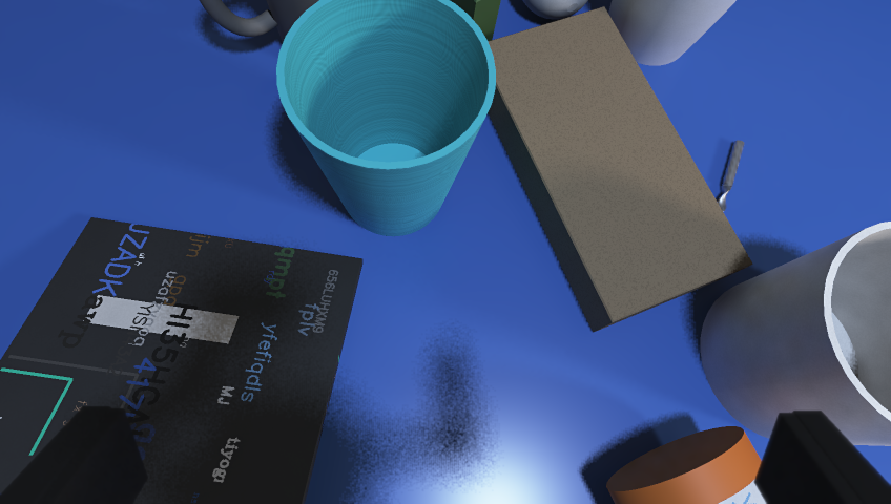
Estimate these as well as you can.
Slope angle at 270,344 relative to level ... 18°
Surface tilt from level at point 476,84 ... 83°
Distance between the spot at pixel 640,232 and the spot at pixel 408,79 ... 146 millimeters
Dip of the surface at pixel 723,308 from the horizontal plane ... 90°
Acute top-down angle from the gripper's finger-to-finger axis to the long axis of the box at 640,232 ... 68°
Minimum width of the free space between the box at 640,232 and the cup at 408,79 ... 39 millimeters
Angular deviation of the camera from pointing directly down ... 18°
